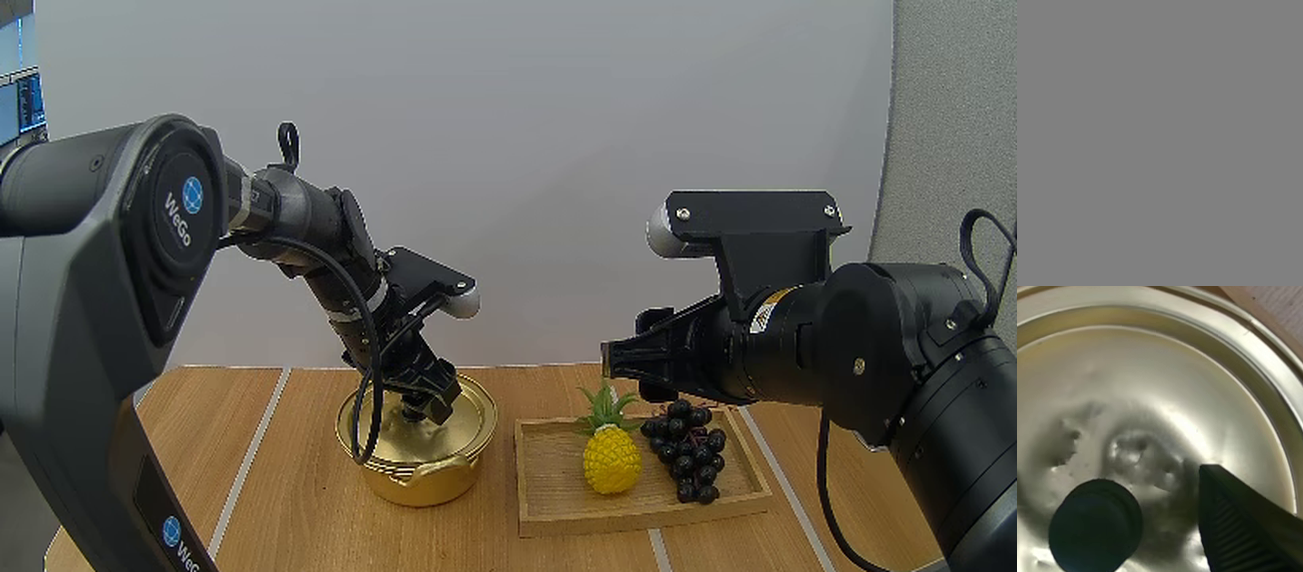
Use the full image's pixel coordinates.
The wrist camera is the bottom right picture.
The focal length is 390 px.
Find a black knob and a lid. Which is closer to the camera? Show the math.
Black knob: at (1094, 528), depth ≈ 10.6 cm
Lid: at (1132, 397), depth ≈ 13.8 cm
Depths: 10.6 < 13.8
Closer to the camera: black knob
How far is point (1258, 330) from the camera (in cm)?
13.6
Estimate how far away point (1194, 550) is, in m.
0.13
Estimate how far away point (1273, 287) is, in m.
0.20
